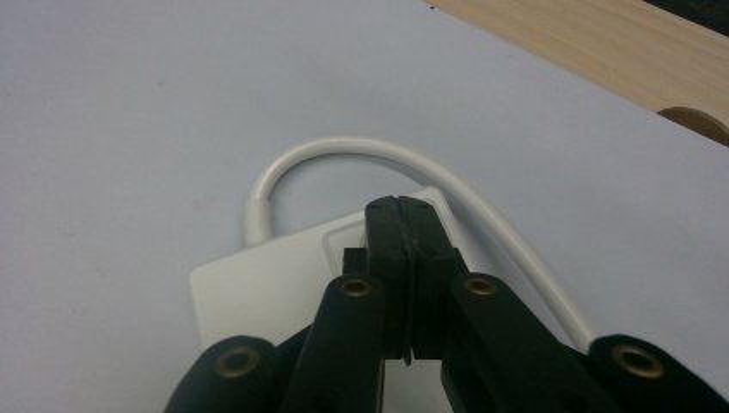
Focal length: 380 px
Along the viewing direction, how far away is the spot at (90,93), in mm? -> 165
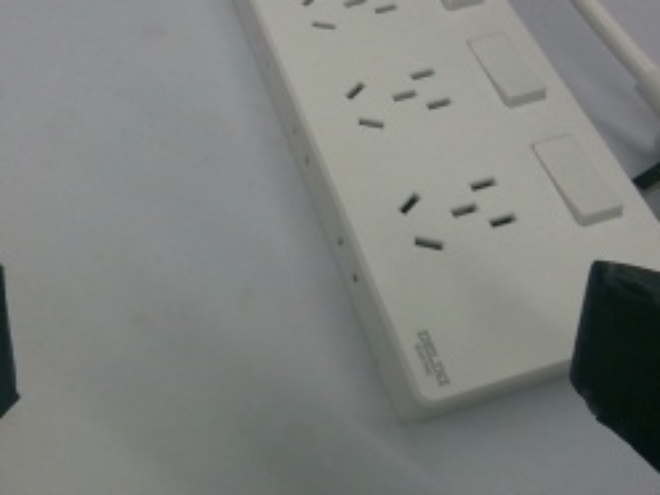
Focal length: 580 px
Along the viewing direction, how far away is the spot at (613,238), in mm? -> 177
